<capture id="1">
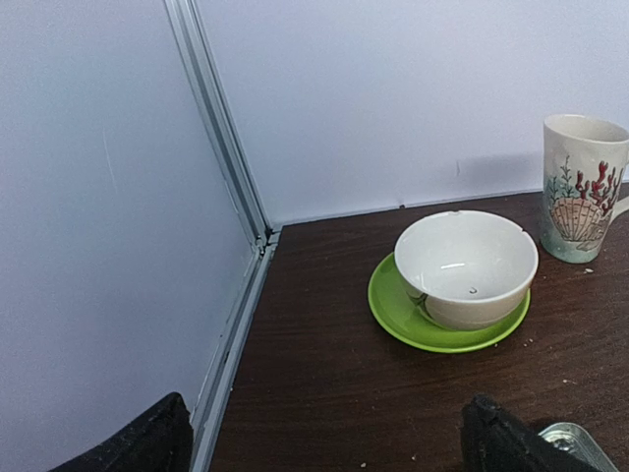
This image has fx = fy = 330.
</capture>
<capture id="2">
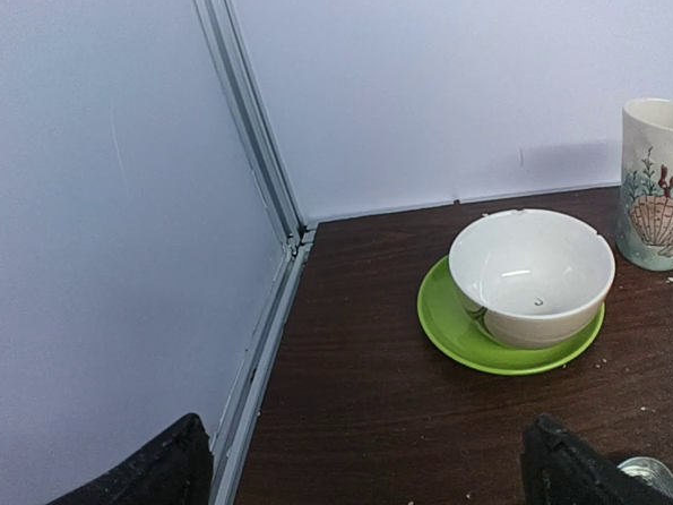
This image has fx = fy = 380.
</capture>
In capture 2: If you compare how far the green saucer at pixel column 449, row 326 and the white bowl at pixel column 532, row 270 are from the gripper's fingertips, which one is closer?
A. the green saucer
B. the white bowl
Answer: A
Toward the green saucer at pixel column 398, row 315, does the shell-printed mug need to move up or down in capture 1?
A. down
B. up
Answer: A
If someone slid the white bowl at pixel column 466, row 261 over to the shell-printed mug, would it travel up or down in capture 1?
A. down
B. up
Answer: B
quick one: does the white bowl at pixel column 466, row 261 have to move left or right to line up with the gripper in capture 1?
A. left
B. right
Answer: A
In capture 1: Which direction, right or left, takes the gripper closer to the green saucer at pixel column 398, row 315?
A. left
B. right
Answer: B
